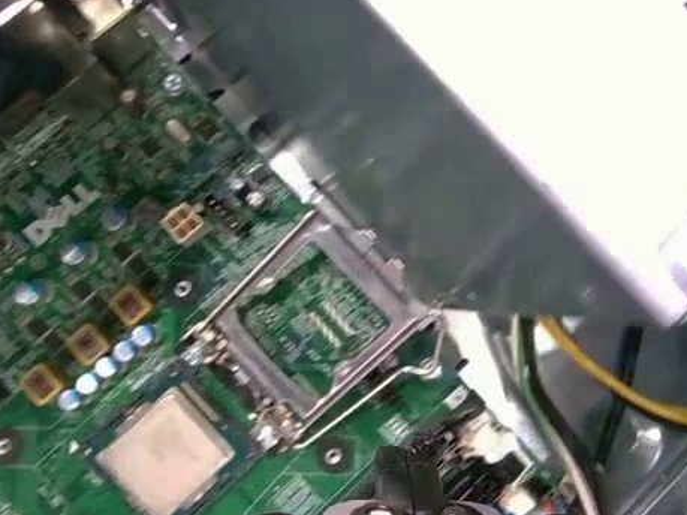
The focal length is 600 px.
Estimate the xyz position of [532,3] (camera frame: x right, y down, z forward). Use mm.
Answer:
(22, -29, 66)

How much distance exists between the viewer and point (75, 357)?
19.6 cm

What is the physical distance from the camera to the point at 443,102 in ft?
0.229

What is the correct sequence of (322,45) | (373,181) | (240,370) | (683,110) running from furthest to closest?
(240,370)
(373,181)
(322,45)
(683,110)

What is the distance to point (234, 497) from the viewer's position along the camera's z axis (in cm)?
19.7

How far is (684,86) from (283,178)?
0.520ft

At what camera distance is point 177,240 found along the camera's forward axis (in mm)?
191

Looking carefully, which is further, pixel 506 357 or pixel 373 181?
pixel 506 357

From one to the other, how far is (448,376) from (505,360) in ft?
0.081

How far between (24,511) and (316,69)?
0.572 feet

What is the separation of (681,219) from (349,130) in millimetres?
70

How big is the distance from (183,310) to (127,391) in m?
0.031

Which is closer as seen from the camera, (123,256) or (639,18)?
(639,18)

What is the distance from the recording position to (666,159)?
0.214 feet

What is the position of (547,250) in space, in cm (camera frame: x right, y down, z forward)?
(2.7, -0.1, 7.8)

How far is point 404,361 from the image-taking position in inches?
7.96

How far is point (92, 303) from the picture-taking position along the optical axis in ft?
0.656

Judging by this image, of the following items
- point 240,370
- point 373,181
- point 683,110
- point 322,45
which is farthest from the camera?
point 240,370

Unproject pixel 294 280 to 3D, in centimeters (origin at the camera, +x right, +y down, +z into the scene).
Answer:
(-1.7, 0.8, 20.4)

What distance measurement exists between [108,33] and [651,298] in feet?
0.578

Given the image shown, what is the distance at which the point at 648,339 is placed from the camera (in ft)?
0.709

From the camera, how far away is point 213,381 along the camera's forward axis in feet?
0.650

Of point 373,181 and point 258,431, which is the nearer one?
point 373,181
